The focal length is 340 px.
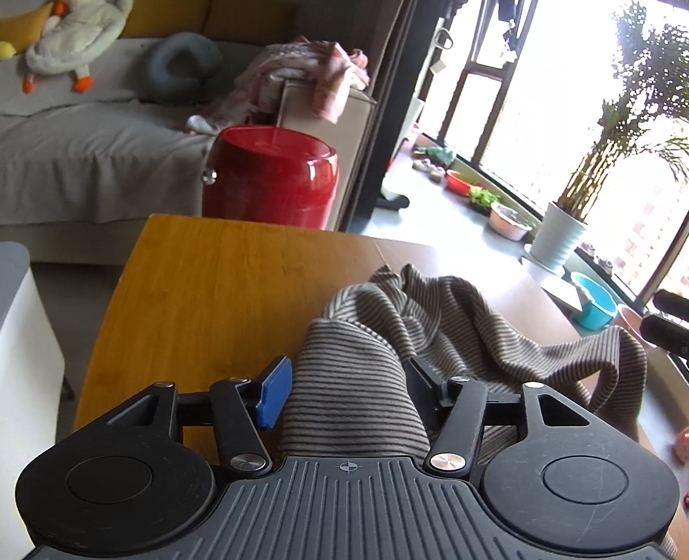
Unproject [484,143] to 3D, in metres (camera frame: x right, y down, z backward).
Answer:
(1.292, -1.258, -2.765)

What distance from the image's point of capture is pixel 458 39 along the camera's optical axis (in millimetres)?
2922

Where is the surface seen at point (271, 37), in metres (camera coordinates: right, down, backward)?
(-0.320, -1.059, -1.180)

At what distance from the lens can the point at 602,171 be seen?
1.471m

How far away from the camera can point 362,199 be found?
1574 mm

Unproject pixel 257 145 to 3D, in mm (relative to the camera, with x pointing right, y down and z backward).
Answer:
(-146, -224, -524)

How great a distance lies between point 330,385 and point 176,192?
78.3 centimetres

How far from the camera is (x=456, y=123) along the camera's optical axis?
3.152 meters

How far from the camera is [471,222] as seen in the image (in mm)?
2213

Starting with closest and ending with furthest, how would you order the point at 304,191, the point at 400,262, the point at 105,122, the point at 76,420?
1. the point at 76,420
2. the point at 400,262
3. the point at 304,191
4. the point at 105,122

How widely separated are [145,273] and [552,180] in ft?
8.790

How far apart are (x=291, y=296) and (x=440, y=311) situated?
0.425 feet

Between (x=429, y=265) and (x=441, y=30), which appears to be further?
(x=441, y=30)

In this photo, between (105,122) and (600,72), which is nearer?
(105,122)

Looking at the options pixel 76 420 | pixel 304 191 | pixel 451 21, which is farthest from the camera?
pixel 451 21

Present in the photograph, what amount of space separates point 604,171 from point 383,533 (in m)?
2.178

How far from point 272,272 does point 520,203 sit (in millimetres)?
2528

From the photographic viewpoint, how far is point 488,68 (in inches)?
101.23

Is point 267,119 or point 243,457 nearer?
point 243,457

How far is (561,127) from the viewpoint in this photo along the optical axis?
1988 mm

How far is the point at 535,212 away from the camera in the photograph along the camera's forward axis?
2191 millimetres

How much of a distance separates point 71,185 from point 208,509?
0.964 meters

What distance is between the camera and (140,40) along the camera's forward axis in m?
0.905
